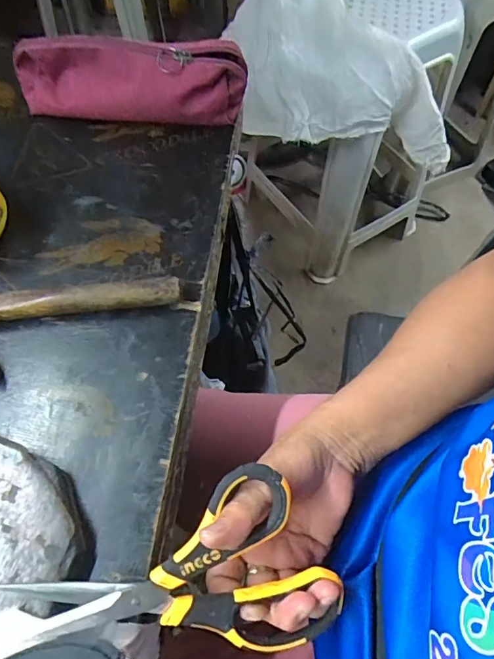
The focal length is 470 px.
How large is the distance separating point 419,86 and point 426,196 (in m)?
0.540

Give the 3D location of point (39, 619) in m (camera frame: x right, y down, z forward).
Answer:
(-0.119, 0.167, 0.266)

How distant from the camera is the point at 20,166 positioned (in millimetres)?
461

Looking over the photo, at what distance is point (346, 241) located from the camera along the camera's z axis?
1159 mm

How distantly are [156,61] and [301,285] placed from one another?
2.792ft

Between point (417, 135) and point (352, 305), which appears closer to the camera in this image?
point (417, 135)

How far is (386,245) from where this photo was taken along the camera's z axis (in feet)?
4.357

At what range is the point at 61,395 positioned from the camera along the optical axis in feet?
1.156

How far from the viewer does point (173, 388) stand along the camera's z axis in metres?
0.357

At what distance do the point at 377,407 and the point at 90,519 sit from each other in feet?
0.698

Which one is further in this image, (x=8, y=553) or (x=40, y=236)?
(x=40, y=236)

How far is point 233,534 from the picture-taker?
25.2cm

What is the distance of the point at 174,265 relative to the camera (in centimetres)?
41.2

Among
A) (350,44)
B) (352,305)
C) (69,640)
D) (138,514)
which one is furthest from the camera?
(352,305)

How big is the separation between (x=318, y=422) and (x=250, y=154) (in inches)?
53.03

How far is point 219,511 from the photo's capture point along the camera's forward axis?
0.874ft

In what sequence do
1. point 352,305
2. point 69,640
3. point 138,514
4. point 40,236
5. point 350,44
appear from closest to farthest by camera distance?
point 69,640 → point 138,514 → point 40,236 → point 350,44 → point 352,305

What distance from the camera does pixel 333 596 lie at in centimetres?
27.2

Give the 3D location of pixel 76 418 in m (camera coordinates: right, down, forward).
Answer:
(-0.127, 0.066, 0.345)

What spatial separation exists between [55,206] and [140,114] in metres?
0.130

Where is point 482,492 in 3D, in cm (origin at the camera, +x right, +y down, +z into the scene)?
(10.7, 7.4, 21.2)

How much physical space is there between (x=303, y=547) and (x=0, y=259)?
0.343 m

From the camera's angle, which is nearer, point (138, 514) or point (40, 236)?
point (138, 514)
